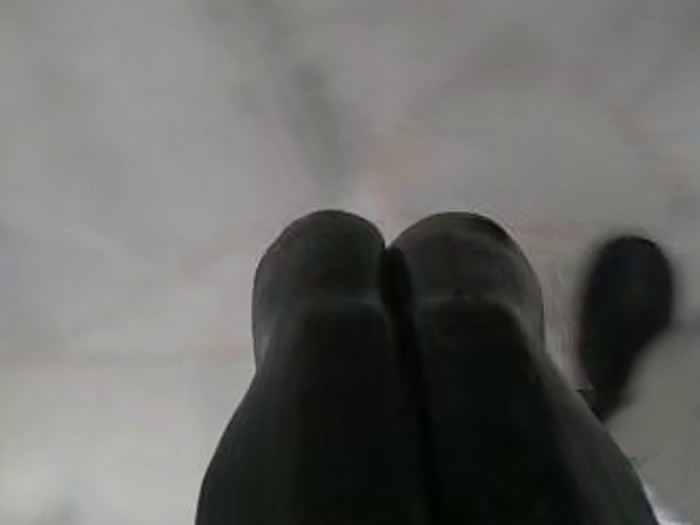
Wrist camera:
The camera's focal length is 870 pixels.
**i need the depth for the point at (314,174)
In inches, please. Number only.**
24

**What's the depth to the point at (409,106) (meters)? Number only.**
0.61

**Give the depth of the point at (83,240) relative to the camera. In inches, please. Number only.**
25

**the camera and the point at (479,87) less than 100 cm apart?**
Yes.

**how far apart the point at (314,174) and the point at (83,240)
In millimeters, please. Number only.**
179

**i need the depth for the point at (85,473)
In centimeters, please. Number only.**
65

